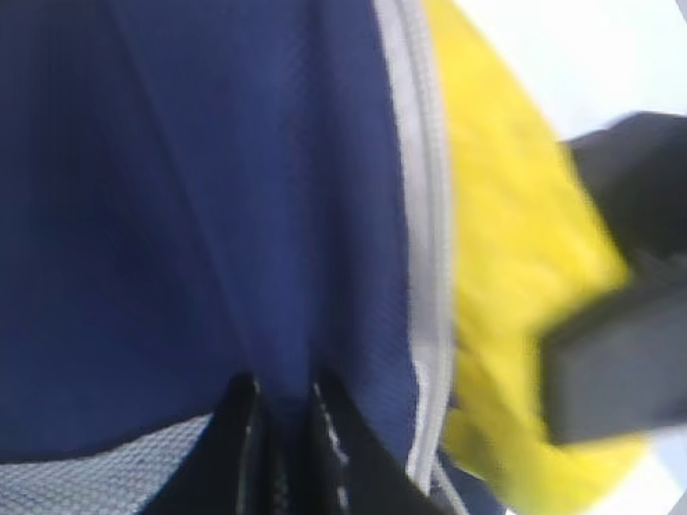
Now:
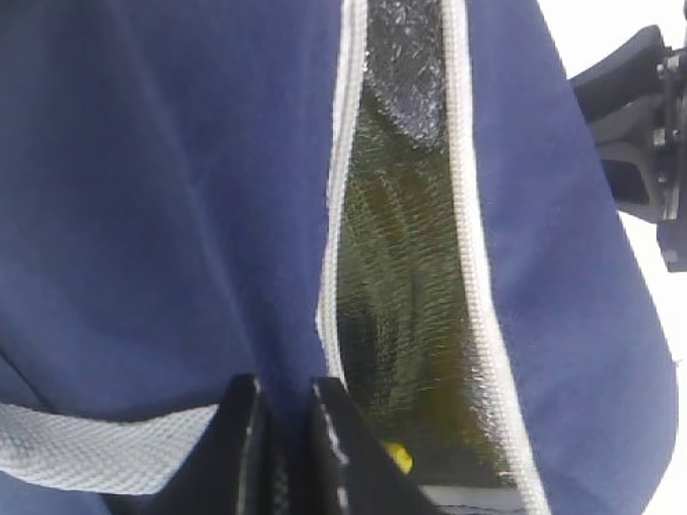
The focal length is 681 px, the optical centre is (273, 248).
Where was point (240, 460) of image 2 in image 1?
on the gripper
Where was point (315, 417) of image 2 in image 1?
on the gripper
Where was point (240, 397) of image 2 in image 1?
on the gripper
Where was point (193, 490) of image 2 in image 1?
on the gripper
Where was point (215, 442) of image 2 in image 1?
on the gripper
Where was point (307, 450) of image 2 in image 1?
on the gripper
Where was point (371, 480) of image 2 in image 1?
on the gripper
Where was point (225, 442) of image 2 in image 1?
on the gripper
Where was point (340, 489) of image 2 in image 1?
on the gripper
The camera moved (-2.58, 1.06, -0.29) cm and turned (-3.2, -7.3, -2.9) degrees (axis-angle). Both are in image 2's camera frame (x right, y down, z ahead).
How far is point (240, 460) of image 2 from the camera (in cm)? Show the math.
Same point in image 1: it moves with the camera, so can't triangulate
Depth by eye: about 8.8 cm
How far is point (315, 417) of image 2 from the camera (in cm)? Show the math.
Same point in image 1: it moves with the camera, so can't triangulate
Depth by eye: about 10.0 cm
